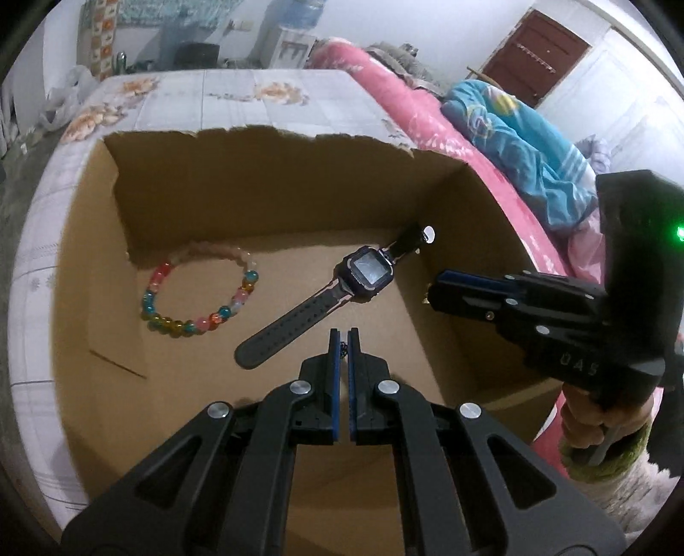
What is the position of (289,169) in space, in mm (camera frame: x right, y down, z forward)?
(-36, -68, 162)

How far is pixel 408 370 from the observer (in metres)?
0.22

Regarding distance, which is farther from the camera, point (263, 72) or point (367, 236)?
point (263, 72)

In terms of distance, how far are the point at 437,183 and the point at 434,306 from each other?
0.15m

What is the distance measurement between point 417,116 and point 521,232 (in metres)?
0.31

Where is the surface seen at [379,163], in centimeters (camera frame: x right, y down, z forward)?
(2.7, -8.4, 18.9)

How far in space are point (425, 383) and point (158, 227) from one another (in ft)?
0.84

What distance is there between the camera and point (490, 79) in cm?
134.7

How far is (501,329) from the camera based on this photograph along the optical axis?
4.31 inches

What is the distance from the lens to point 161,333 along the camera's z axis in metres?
0.15

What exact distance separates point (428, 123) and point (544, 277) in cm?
43.6

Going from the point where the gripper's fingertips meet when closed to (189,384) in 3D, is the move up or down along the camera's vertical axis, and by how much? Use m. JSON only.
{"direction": "down", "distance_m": 0.042}

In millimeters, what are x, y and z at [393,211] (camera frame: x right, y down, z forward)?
(51, -62, 260)

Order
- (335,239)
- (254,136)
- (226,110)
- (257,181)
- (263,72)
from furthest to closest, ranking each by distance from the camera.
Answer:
(263,72) → (226,110) → (335,239) → (257,181) → (254,136)

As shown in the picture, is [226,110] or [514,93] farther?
[514,93]

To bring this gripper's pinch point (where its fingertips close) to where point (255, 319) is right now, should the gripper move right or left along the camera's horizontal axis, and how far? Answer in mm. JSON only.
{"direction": "left", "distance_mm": 66}

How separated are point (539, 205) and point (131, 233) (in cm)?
75.1

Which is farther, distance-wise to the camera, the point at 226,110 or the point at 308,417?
the point at 226,110

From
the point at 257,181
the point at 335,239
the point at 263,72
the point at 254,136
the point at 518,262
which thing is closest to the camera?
the point at 254,136

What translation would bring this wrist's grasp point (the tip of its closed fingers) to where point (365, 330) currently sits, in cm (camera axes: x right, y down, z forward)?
(1.8, 1.5, 9.0)

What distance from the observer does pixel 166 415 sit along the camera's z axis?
0.414 feet

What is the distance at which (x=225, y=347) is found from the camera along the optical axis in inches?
6.60

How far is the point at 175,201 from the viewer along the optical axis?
14.1cm

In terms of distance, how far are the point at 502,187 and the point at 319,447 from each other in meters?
0.59

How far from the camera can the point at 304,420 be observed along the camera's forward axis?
0.07 metres

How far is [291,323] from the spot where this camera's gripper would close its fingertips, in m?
0.08

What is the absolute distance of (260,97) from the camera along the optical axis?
0.35m
